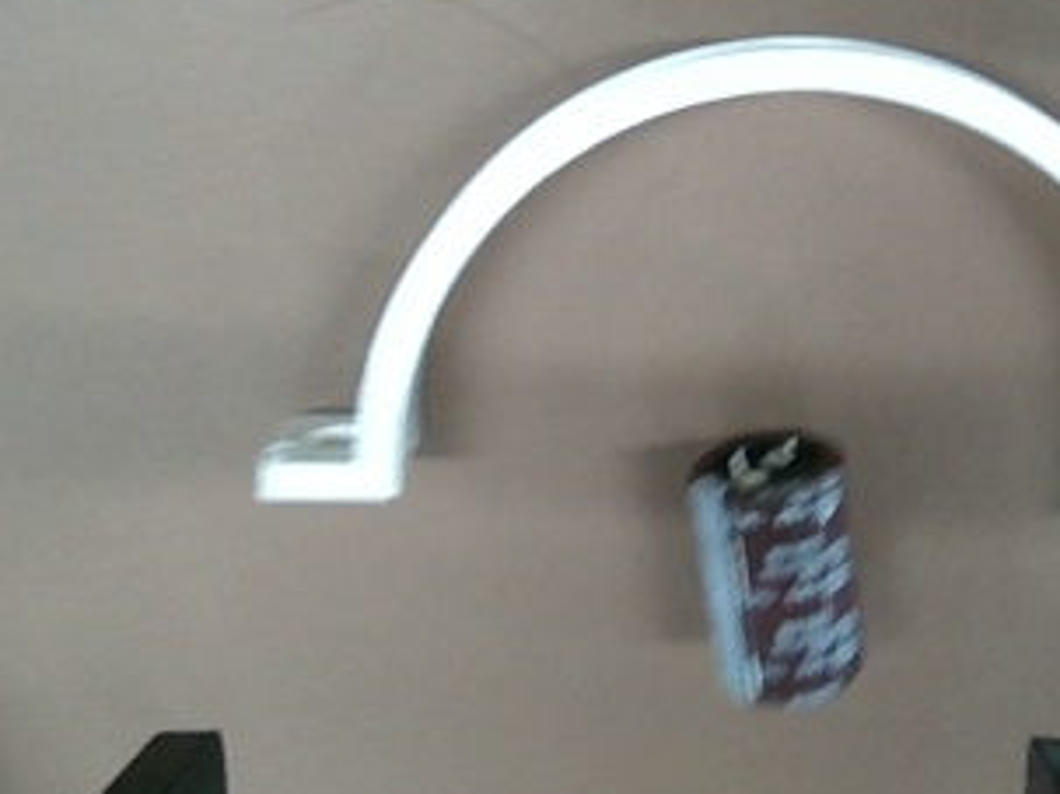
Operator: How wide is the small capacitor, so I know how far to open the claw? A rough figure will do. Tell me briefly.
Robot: About 3 cm, judging by the image.
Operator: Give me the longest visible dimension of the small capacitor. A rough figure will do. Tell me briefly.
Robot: About 5 cm.
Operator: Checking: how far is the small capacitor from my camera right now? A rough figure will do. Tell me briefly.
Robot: Looks like 26 cm.
